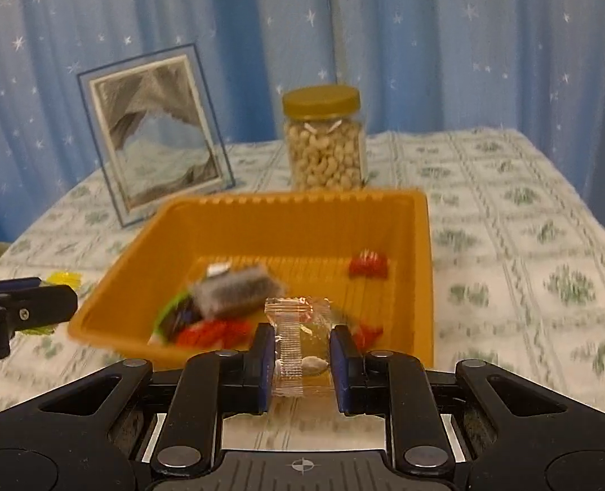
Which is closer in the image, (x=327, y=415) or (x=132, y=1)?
(x=327, y=415)

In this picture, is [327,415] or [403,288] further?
[403,288]

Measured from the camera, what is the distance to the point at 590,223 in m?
0.39

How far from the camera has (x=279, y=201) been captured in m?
0.41

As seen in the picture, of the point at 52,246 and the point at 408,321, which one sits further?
the point at 52,246

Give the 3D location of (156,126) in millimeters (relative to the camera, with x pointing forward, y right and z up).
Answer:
(527, -197, 159)

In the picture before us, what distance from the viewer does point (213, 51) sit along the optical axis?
0.74 metres

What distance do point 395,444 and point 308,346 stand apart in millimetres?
73

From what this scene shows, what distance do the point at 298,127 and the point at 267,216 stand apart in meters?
0.13

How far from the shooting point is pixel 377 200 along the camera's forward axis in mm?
385

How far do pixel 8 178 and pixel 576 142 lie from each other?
4.799 ft

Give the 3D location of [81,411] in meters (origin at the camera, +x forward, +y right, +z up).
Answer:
(0.073, -0.045, -0.034)

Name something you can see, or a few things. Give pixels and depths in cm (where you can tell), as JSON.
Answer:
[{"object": "table", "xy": [557, 284], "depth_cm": 33.7}, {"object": "dark packet", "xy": [236, 290], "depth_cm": 35.4}, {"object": "clear wrapped snack", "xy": [301, 343]}, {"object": "orange tray", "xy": [422, 250], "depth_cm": 31.0}]

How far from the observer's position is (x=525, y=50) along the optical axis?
635 mm

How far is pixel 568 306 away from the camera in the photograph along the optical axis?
1.031ft

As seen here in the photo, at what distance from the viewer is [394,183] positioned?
1.810 feet

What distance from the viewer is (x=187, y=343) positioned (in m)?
0.32

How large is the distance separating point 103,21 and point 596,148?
1.09 m
